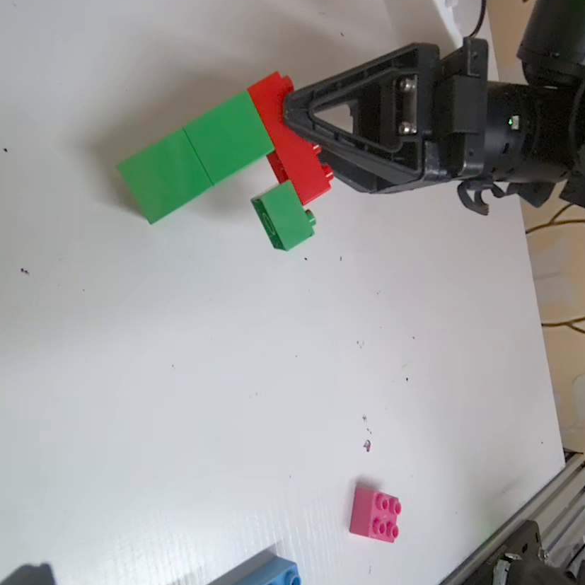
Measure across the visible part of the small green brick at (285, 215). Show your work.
Physical size ≈ 3.2 cm
Edge pixels: (271, 189), (300, 243)
Apparent size = √((300 - 271)² + (243 - 189)²) = 61 px
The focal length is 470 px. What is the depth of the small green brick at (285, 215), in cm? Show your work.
Distance from the camera = focal length · physical size / apparent size = 470 · 3.2 / 61 = 24.7 cm
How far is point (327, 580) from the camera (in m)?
0.332
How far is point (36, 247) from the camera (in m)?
0.233
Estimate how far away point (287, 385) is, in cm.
32.9
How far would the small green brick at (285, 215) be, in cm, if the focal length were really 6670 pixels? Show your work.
Distance from the camera = focal length · physical size / apparent size = 6670 · 3.2 / 61 = 349.9 cm
